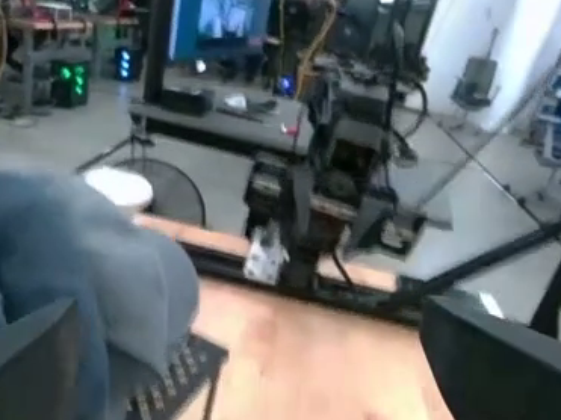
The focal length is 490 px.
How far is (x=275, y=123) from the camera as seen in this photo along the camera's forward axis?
1.260 meters

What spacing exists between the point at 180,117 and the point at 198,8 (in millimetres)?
261

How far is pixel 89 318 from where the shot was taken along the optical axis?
0.735ft

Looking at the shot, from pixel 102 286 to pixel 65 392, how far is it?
0.587 ft

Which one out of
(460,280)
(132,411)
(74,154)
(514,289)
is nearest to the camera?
(132,411)

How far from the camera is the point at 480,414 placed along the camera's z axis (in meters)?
0.093

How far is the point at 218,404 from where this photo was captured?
531 millimetres

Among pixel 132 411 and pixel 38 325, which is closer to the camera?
pixel 38 325

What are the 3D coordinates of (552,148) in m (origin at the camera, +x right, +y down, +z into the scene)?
(2.648, -0.597, 5.315)

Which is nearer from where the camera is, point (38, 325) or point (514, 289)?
point (38, 325)

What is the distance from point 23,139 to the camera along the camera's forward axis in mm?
3595

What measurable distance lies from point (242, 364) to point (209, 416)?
125 mm

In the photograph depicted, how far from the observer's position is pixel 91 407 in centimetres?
21.5

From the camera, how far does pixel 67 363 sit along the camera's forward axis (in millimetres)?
92

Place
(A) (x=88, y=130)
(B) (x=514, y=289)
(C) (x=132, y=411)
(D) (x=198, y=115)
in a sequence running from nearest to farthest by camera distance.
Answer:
1. (C) (x=132, y=411)
2. (D) (x=198, y=115)
3. (B) (x=514, y=289)
4. (A) (x=88, y=130)

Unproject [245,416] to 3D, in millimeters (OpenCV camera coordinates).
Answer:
(-39, 225, 526)

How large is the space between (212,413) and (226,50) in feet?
3.684

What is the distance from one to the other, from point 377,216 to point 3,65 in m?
4.691

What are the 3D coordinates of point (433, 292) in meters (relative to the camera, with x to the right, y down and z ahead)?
(0.223, 0.124, 0.769)

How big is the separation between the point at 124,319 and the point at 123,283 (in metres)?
0.021

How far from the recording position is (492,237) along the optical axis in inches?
148.29

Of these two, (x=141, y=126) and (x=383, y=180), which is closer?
(x=383, y=180)

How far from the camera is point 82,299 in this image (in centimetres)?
22.8
